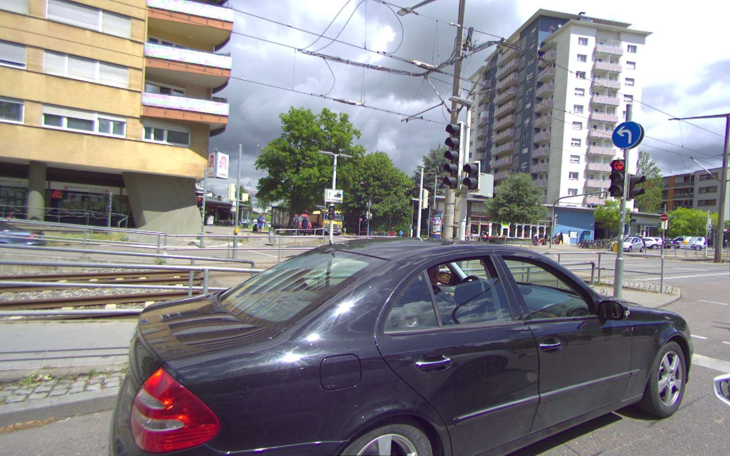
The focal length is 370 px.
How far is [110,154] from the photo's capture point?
21.7 meters

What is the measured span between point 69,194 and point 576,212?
2548 inches

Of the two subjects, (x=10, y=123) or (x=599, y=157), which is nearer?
(x=10, y=123)

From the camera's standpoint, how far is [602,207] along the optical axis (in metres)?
45.2

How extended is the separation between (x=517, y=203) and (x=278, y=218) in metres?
31.1

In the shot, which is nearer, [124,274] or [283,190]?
[124,274]

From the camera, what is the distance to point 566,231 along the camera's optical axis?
5449cm

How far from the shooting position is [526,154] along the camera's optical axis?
71020mm

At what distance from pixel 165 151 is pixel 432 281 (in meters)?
23.6

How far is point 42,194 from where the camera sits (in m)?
21.3

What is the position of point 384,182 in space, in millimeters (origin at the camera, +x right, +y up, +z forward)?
(3366, 7464, 63787)

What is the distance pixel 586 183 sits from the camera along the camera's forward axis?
6404cm

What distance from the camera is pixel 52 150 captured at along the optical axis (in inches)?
807

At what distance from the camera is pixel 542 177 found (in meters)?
68.2

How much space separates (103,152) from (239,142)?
40.5 feet

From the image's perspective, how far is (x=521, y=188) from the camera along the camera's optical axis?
1924 inches

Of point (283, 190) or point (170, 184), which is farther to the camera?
point (283, 190)

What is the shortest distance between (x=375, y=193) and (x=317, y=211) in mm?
17393

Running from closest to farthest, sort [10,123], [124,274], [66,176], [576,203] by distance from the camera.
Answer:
[124,274] < [10,123] < [66,176] < [576,203]

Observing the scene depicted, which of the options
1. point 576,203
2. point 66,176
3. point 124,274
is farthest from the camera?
point 576,203

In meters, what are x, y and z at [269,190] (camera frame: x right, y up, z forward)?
(-7.56, 2.83, 29.70)

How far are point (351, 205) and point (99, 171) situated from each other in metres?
42.5

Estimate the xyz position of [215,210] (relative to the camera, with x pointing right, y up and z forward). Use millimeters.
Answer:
(-19225, 2131, 48415)
